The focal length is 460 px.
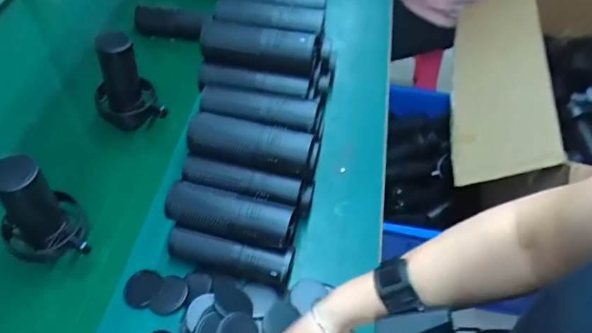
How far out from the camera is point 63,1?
1.303 meters

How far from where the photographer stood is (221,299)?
23.46 inches

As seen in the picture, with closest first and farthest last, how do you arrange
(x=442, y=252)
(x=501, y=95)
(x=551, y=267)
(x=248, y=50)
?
(x=551, y=267), (x=442, y=252), (x=248, y=50), (x=501, y=95)

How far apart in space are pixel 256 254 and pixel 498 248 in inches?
11.67

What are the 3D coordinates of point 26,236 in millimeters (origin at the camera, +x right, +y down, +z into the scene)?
(-356, 92, 605)

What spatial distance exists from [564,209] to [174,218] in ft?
1.440

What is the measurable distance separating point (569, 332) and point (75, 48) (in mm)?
1409

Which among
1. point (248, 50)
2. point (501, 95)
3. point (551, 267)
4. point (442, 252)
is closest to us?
point (551, 267)

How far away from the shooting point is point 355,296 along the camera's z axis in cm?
46.4

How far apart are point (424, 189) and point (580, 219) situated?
43.03 inches

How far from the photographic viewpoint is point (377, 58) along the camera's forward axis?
38.73 inches

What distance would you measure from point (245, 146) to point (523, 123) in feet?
2.698

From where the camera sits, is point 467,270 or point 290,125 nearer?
point 467,270

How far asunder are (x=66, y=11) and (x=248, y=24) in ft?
2.896

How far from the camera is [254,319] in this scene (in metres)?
0.572

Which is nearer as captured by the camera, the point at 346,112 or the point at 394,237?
the point at 346,112

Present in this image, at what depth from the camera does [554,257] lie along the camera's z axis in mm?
378

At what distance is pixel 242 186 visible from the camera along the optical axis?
0.614 m

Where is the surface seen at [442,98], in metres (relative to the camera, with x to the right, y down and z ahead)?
(0.494, -0.229, 1.546)

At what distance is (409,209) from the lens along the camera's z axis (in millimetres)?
1325

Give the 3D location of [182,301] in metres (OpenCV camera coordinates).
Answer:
(-0.147, 0.175, 0.591)

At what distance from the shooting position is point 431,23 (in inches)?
64.05

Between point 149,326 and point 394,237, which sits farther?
point 394,237
